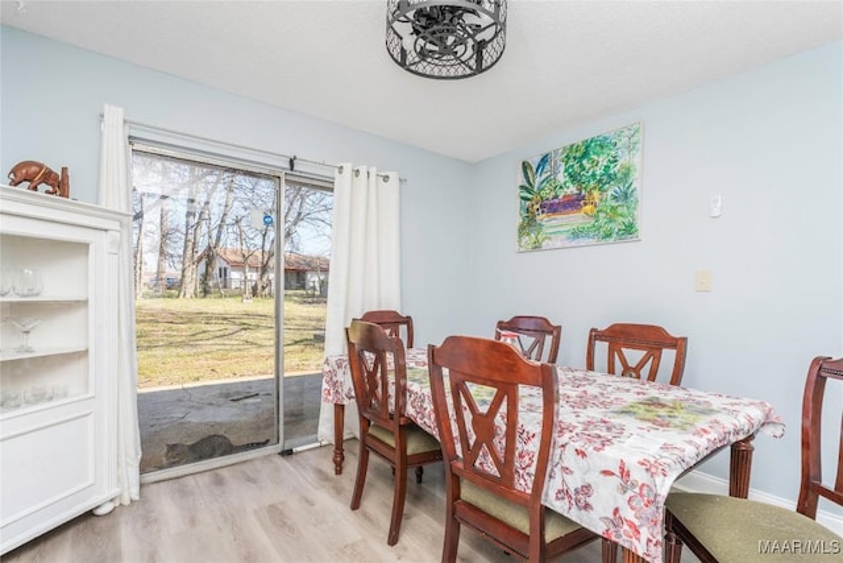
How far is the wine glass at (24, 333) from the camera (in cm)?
186.2
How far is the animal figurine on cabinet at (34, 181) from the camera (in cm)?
180.4
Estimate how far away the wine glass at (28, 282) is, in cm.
185.0
